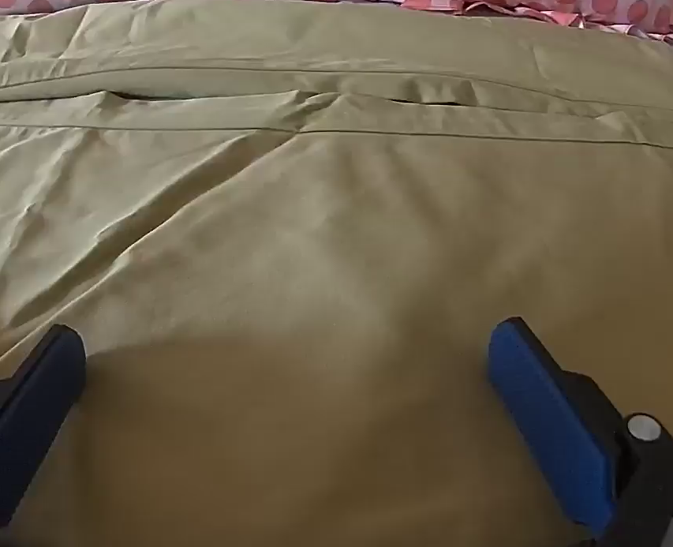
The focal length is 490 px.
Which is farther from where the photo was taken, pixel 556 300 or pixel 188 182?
pixel 188 182

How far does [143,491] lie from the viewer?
0.092 meters

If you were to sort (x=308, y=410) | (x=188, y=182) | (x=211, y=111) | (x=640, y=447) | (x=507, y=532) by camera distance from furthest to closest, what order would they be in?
(x=211, y=111), (x=188, y=182), (x=308, y=410), (x=507, y=532), (x=640, y=447)

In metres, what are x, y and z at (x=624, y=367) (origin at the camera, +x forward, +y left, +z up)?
(0.119, -0.081, -0.030)

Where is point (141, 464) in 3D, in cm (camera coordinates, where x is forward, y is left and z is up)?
(9.6, 4.1, -4.4)

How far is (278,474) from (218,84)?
0.606 feet

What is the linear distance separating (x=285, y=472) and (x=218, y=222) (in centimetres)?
8.6

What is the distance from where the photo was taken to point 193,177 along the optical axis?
168 millimetres

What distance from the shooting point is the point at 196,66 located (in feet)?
0.725

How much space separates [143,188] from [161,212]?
0.056ft

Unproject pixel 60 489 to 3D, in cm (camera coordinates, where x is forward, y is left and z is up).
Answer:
(8.8, 5.9, -5.1)

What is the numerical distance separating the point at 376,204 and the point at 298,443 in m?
0.089

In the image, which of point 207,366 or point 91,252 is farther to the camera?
point 91,252

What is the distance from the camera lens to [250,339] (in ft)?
0.403

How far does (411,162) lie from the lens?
18.4cm

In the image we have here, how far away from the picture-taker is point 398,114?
0.207 meters

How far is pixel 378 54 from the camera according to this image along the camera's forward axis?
0.247m

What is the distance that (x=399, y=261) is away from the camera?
0.477 ft

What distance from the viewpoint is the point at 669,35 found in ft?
1.266

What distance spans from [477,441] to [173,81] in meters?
0.207

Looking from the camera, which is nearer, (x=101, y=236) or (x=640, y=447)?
(x=640, y=447)

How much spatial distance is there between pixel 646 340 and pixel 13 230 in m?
0.211

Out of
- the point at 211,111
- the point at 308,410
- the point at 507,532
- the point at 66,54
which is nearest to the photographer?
the point at 507,532
